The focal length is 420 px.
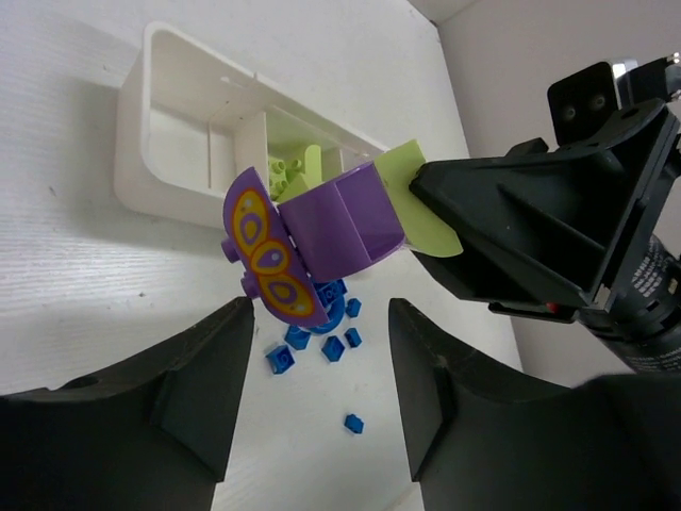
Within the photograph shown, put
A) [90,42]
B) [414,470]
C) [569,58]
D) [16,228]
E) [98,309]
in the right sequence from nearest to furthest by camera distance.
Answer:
[414,470] < [16,228] < [98,309] < [90,42] < [569,58]

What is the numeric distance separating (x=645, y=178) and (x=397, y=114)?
0.439m

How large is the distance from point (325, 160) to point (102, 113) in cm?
17.7

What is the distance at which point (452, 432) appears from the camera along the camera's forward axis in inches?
2.93

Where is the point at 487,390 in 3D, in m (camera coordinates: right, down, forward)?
(0.024, 0.021, 0.068)

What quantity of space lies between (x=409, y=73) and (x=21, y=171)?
1.840 ft

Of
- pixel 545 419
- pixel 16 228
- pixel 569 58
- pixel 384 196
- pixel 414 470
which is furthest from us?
pixel 569 58

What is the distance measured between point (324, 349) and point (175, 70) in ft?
0.765

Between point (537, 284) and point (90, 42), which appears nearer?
point (537, 284)

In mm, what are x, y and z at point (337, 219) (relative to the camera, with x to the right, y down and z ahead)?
(-2, -14, 138)

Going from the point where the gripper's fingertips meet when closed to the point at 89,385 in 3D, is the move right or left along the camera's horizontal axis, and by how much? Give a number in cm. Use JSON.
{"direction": "left", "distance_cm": 3.8}

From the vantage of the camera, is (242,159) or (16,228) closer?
(16,228)

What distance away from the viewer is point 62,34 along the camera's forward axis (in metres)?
0.246

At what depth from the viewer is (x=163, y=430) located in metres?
0.074

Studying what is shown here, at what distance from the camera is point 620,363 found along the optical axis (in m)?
0.668

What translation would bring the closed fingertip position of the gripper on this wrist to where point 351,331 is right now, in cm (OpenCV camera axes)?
(1.4, 4.8, 23.0)

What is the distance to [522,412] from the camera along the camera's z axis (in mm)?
47

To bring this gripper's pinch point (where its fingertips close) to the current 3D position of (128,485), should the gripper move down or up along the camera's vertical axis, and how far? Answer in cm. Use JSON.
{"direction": "down", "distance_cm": 2.0}

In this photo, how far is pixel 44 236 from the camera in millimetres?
215

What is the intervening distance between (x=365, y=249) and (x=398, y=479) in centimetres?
32.7

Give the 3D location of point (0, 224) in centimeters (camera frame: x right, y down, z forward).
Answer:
(-16.8, -1.8, 20.2)

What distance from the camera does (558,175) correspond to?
6.87 inches

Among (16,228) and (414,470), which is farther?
(16,228)

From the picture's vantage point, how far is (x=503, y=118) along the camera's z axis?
778 millimetres

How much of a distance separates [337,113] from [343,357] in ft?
0.861

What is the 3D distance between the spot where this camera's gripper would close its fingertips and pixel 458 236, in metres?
0.059

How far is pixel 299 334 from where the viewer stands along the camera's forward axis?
330mm
